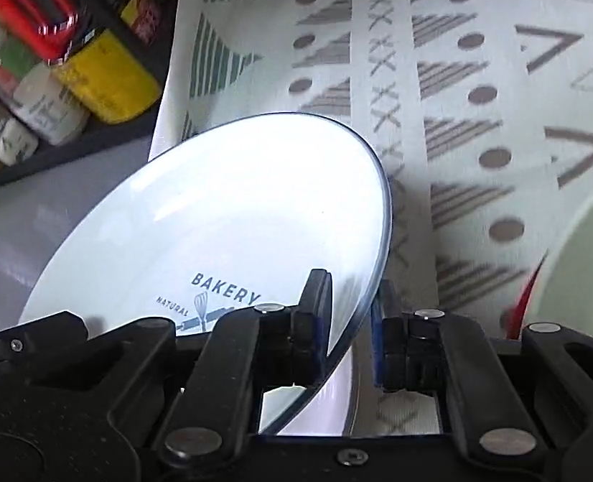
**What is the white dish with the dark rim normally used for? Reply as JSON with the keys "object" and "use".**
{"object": "plate", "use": "serving or holding food"}

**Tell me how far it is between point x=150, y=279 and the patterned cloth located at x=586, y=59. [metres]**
0.257 meters

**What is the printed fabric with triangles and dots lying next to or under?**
The printed fabric lies under the white plate with the dark rim.

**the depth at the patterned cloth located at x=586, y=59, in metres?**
0.260 meters

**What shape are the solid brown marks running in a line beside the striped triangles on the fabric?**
They are round dots, looking slightly oval from this angle.

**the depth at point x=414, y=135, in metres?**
0.294 meters

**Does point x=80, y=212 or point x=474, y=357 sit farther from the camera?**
point x=80, y=212

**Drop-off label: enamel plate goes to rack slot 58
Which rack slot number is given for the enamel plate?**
Slot 58

